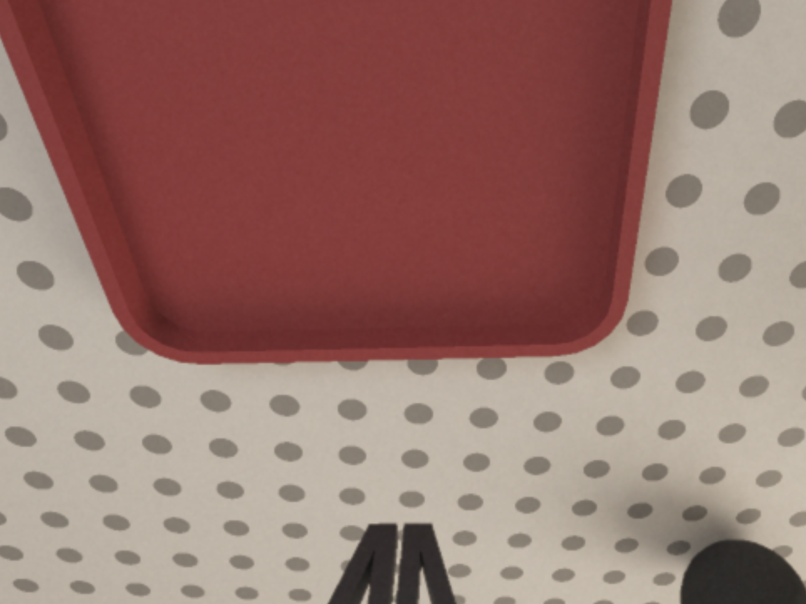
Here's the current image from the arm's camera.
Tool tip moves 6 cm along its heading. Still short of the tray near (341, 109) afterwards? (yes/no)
yes

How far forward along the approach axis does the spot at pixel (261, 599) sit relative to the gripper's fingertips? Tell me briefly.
Close to 12 cm.

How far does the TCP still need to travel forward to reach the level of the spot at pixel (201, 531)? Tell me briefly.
12 cm in the pointing direction.

